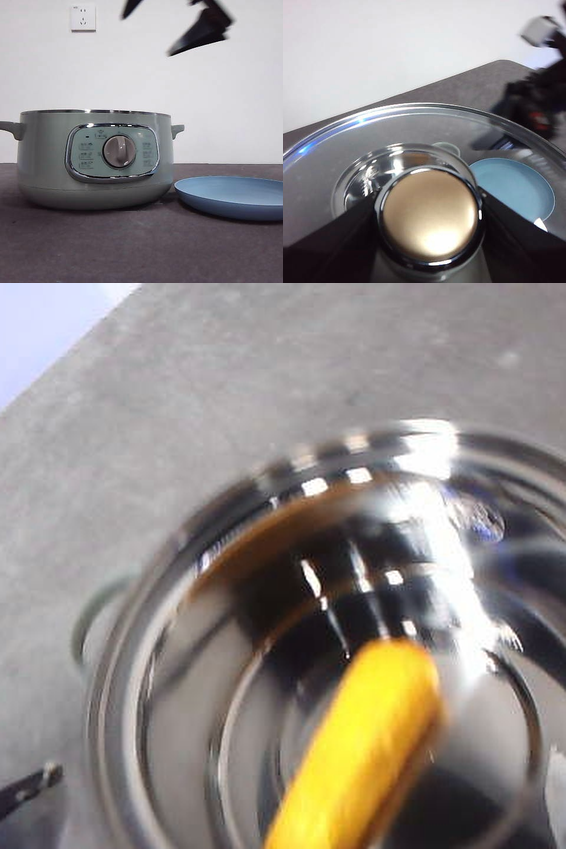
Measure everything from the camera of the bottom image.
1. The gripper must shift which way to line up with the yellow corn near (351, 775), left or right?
right
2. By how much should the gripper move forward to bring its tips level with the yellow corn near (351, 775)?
14.3cm
